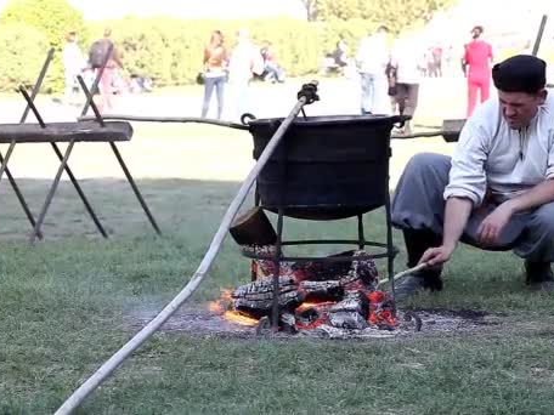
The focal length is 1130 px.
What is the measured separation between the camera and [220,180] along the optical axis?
12560 millimetres

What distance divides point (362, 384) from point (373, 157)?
1.20 m

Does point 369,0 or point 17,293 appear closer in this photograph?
point 17,293

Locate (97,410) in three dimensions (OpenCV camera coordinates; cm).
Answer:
(-59, 67, 376)

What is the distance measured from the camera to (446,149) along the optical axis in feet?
51.4

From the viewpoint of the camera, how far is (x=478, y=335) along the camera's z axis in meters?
4.77

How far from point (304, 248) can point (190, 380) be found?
3867mm

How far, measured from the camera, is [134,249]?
7.70 meters

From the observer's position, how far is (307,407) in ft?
12.3

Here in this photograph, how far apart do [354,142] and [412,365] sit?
1049mm

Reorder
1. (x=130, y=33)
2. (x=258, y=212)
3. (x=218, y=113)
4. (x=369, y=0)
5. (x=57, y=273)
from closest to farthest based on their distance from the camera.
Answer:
(x=258, y=212), (x=57, y=273), (x=218, y=113), (x=130, y=33), (x=369, y=0)

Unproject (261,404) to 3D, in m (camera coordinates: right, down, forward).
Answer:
(-0.05, 0.66, 3.77)

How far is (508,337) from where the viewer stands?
4.70 metres

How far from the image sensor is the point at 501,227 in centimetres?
506

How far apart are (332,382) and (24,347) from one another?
1.39 meters

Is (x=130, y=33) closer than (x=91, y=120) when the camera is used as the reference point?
No

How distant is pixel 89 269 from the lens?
6.75 m

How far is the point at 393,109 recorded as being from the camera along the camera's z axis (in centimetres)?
2029

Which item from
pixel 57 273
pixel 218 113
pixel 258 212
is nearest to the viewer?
pixel 258 212

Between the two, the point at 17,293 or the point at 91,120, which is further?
the point at 91,120

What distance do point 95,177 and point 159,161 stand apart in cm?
189

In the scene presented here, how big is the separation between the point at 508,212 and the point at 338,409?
176 centimetres

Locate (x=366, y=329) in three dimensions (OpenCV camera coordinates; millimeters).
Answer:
(386, 528, 4892)
